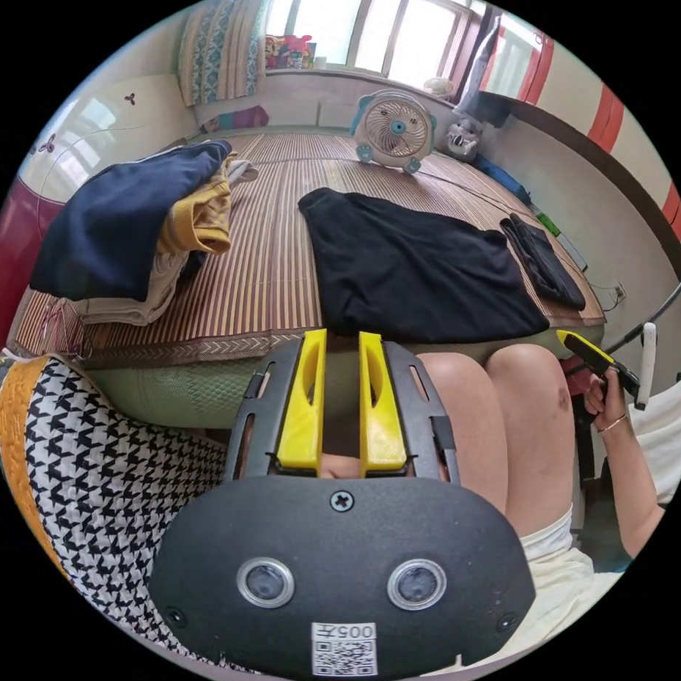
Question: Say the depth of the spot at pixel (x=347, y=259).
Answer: 339 mm or so.

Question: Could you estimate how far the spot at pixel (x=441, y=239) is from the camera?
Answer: I'd estimate 436 mm.

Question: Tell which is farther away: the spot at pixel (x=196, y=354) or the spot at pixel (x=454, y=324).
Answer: The spot at pixel (x=454, y=324) is further away.

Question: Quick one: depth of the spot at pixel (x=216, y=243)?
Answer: 267 mm from the camera.

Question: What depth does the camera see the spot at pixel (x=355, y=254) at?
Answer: Estimated at 349 mm.

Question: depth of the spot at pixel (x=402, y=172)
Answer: Maybe 662 mm.

